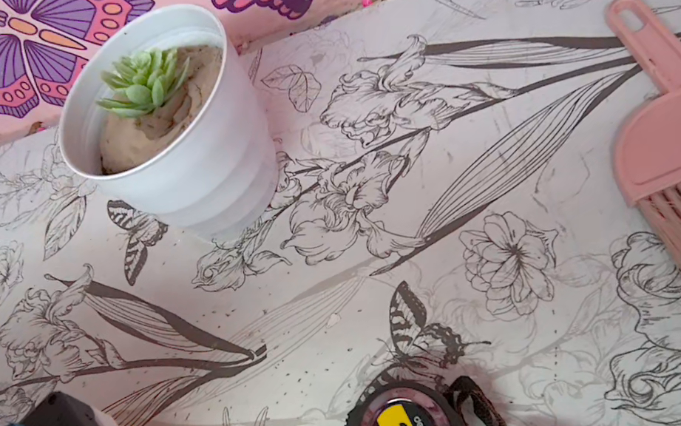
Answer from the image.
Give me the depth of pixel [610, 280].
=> I'd estimate 28.3 centimetres.
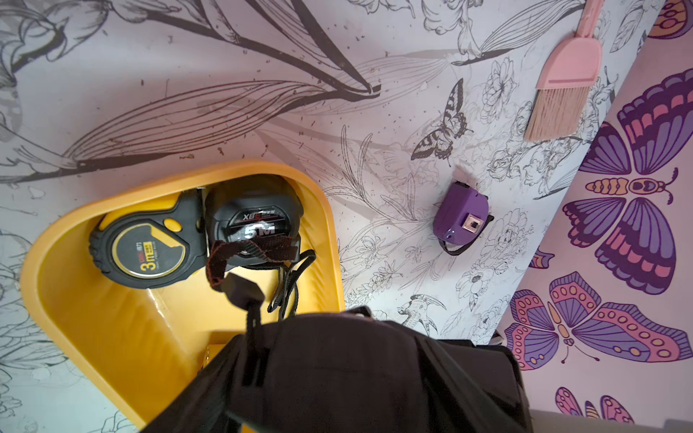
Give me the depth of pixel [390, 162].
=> I'd estimate 25.4 centimetres.
